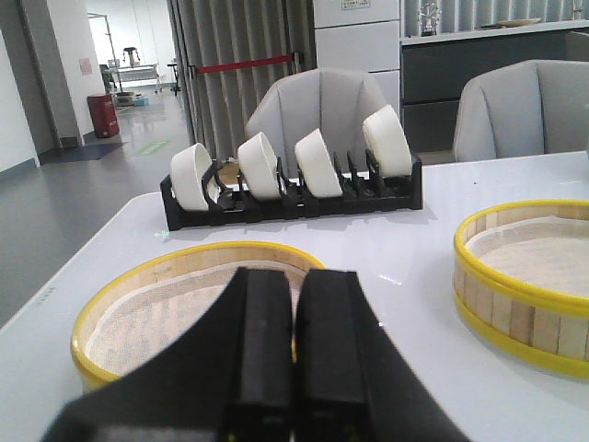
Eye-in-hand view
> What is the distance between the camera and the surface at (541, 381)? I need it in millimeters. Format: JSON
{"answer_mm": 354}
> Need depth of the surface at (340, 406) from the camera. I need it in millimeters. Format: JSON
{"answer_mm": 72}
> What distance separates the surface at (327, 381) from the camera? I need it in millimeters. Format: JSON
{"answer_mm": 75}
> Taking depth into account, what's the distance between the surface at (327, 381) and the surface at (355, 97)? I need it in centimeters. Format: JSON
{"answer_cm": 152.3}
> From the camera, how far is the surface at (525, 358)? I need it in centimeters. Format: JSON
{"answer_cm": 37.1}
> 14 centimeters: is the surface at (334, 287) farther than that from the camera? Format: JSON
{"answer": false}
